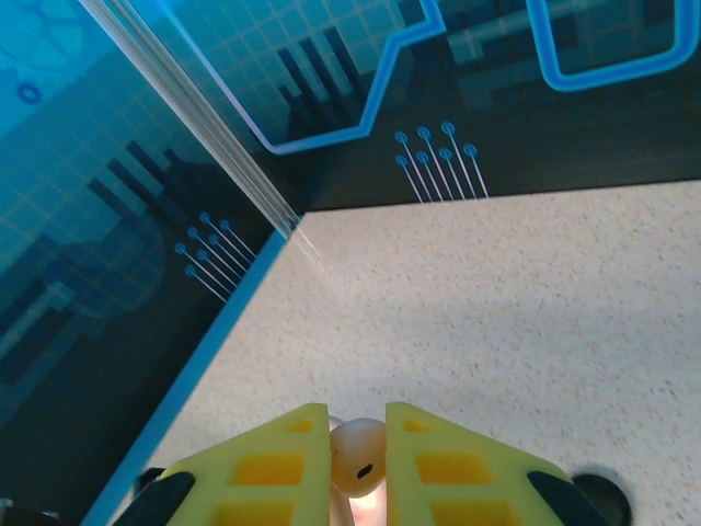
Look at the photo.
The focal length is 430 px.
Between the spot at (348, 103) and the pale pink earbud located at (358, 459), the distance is 58.9 centimeters.
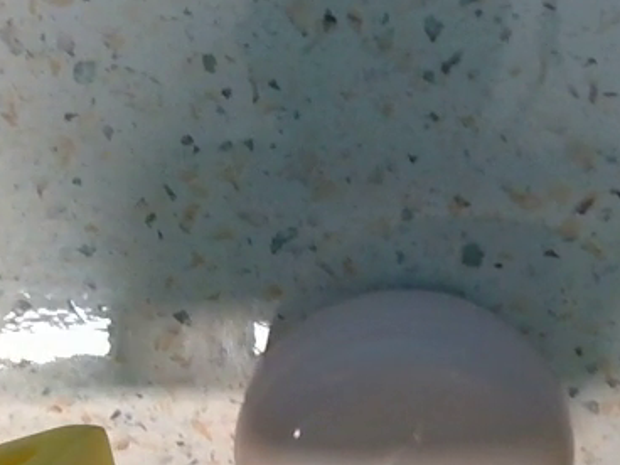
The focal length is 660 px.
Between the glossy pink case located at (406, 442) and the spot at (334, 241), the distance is 3.0 centimeters.
